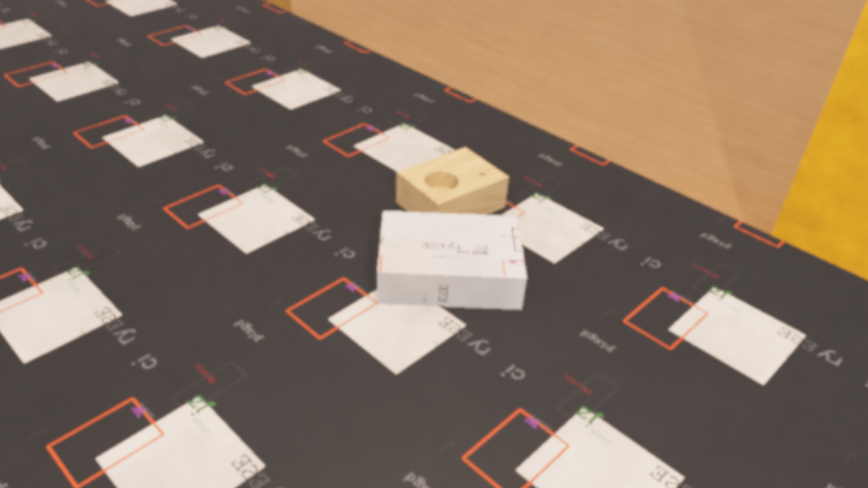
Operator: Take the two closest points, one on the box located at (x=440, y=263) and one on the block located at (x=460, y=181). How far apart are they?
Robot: 1.2 cm.
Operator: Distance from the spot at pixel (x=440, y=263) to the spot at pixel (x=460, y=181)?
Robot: 11.1 cm.
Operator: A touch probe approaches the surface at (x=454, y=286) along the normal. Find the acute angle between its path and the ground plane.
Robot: 0 degrees.
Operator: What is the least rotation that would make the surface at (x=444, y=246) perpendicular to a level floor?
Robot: 90 degrees.
